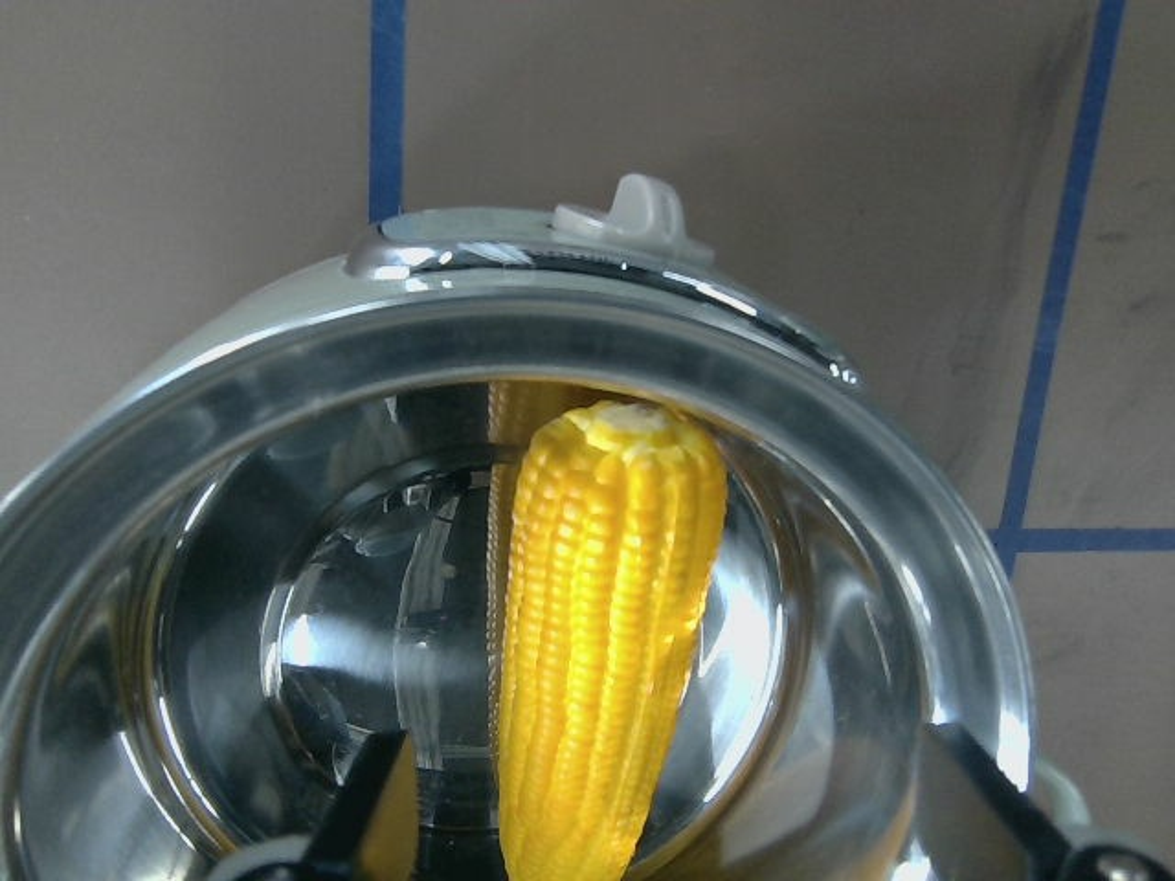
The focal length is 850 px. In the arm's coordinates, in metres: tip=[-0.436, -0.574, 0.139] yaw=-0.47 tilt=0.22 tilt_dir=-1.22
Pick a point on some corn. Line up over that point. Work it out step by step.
Corn: pixel (621, 481)
Spot straight below the gripper: (616, 643)
Offset right in the picture ≈ 0.000 m
Offset up in the picture ≈ 0.042 m
Picture right, in the arm's axes = (cos(yaw), sin(yaw)) = (cos(-0.47), sin(-0.47)) = (0.892, -0.453)
Picture up, in the arm's axes = (-sin(yaw), cos(yaw)) = (0.453, 0.892)
Move = offset right × picture right + offset up × picture up = 0.000 × (0.892, -0.453) + 0.042 × (0.453, 0.892) = (0.019, 0.037) m
Target = tip + move = (-0.436, -0.574) + (0.019, 0.037) = (-0.417, -0.537) m
Distance to move = √(0.019² + 0.037²) = 0.042 m
Lined up to begin with (within 0.02 m)? 0.042 ≥ 0.02, so no
